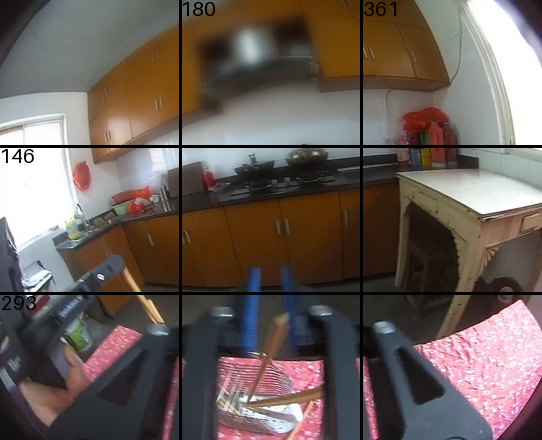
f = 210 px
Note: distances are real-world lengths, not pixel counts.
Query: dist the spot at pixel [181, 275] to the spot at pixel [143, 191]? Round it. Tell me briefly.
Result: That's roughly 3 ft.
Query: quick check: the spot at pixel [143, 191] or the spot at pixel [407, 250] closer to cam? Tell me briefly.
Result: The spot at pixel [407, 250] is closer to the camera.
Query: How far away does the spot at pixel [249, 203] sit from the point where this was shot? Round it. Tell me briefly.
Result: Depth: 4 ft.
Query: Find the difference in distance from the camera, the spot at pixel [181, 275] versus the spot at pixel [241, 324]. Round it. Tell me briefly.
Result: That's about 5 ft.
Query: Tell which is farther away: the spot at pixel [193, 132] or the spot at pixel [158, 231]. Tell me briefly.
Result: It would be the spot at pixel [193, 132].
